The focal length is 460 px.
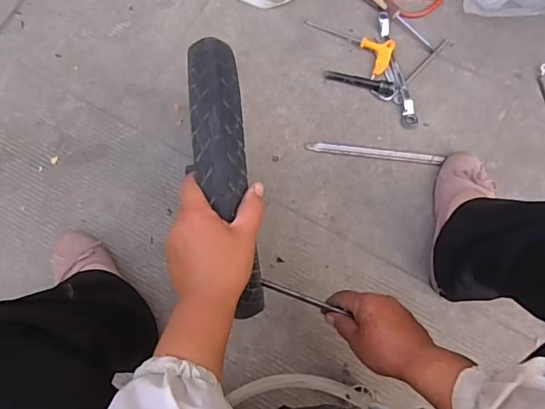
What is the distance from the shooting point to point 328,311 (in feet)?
1.79

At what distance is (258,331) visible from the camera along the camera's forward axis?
0.75 m

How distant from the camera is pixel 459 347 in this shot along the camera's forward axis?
2.538 ft

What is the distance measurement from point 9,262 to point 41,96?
30.2cm

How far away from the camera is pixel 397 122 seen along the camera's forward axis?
84.3 cm

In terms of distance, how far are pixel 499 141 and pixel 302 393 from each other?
1.841 feet

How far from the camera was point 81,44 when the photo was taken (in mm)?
831

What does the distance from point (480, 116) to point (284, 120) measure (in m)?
0.36

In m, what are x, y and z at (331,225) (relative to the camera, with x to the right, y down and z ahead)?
(0.098, 0.036, 0.793)

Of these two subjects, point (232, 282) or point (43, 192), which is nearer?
point (232, 282)

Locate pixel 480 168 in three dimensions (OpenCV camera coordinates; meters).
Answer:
(0.347, -0.061, 0.801)

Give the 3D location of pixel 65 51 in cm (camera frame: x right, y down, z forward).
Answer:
(-39.3, -29.2, 82.7)

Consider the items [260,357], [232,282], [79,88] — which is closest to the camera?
[232,282]

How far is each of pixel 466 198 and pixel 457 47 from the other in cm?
31.4

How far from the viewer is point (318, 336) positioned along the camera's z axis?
0.75 m

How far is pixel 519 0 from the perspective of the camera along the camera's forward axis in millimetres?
910

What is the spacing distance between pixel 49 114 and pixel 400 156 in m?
0.64

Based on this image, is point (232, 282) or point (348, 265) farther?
point (348, 265)

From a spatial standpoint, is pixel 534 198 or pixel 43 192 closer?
pixel 43 192

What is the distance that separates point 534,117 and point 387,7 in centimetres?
33.6

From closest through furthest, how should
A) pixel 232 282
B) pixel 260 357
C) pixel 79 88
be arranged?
pixel 232 282 → pixel 260 357 → pixel 79 88

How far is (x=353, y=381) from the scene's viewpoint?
0.74m

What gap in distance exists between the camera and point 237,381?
2.362ft
